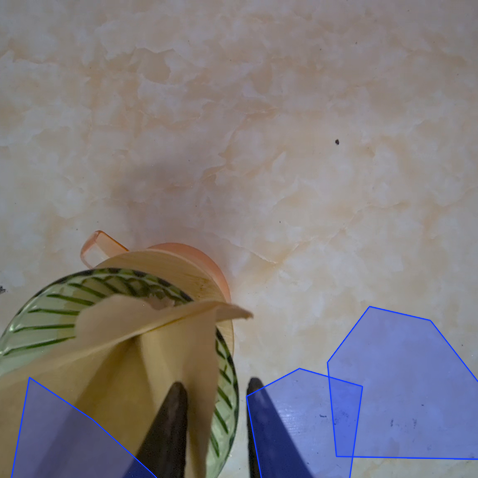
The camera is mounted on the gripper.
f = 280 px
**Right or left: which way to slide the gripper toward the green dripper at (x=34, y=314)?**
left

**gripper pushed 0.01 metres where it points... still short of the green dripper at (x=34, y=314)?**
yes

